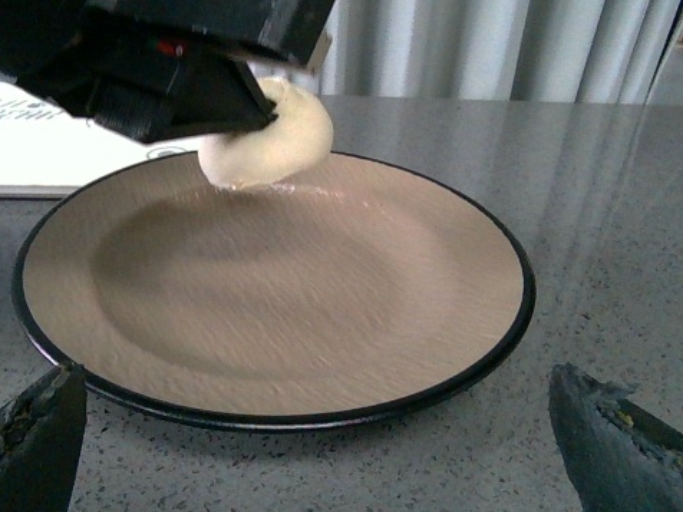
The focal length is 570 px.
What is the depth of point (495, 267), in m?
0.247
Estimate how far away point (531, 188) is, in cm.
43.5
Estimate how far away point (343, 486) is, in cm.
20.4
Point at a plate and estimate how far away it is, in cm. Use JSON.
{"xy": [346, 294], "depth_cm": 27.8}
